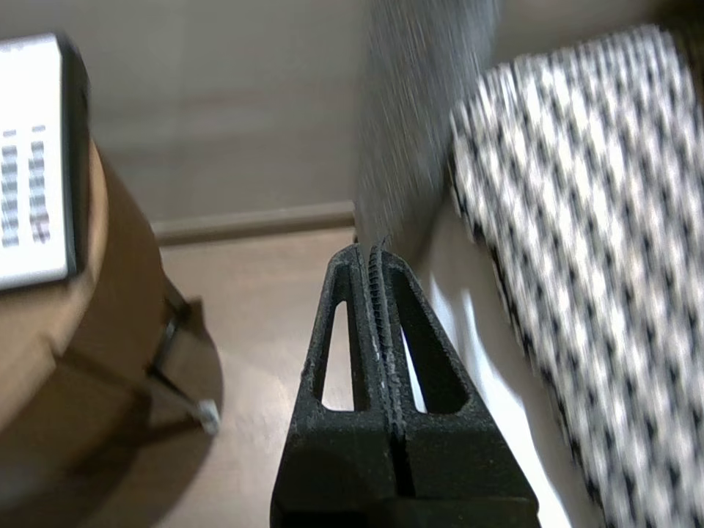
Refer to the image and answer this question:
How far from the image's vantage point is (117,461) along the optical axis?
0.79m

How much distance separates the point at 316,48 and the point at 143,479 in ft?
2.38

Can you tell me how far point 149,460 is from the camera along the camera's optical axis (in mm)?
791

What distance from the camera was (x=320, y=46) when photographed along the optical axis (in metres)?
0.53

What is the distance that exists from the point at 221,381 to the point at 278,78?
554 millimetres

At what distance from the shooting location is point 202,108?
0.59 metres

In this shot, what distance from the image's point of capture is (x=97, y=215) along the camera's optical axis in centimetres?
37.4

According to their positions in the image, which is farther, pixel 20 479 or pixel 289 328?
pixel 289 328

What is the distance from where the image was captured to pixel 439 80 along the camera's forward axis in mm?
290

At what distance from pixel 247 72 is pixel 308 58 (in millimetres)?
73

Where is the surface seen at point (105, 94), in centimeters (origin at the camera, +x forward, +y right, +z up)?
(55.0, -30.0, 20.5)

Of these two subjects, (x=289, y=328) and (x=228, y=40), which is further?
(x=289, y=328)

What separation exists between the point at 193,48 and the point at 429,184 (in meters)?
0.33

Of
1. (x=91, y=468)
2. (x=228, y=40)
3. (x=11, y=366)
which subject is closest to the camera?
(x=11, y=366)

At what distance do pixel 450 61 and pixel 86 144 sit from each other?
0.30 m

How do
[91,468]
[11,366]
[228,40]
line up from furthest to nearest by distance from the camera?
[91,468] > [228,40] > [11,366]

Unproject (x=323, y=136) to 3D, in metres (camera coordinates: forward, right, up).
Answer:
(0.671, -0.044, 0.180)

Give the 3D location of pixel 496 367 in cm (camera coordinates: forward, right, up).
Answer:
(36.9, 10.8, -7.8)

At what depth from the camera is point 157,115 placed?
59.1cm

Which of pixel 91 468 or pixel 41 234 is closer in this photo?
pixel 41 234

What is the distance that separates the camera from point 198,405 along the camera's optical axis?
2.692ft

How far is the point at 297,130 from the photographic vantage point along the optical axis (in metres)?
0.65

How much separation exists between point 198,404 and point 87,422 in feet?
1.54
